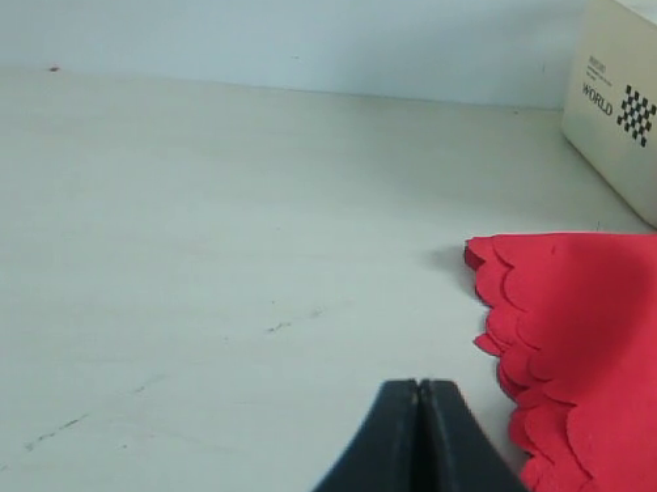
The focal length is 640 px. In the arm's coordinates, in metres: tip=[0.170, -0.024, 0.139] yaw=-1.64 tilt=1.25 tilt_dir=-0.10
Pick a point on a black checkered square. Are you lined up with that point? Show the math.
Black checkered square: at (638, 113)
Where the gripper would land if lowered straight down: below the picture
Gap right in the picture ~ 0.183 m
Gap up in the picture ~ 0.391 m
Picture right, in the arm's axes = (cos(yaw), sin(yaw)) = (cos(-1.64), sin(-1.64)) = (-0.069, -0.998)
Picture up, in the arm's axes = (-sin(yaw), cos(yaw)) = (0.998, -0.069)
Move = gap right * picture right + gap up * picture up = 0.183 * (-0.069, -0.998) + 0.391 * (0.998, -0.069) = (0.378, -0.210) m
Target = tip + move = (0.170, -0.024) + (0.378, -0.210) = (0.548, -0.234) m
Distance to move = sqrt(0.378**2 + (-0.210)**2) = 0.432 m
Lined up (within 0.02 m)? 0.432 >= 0.02, so no
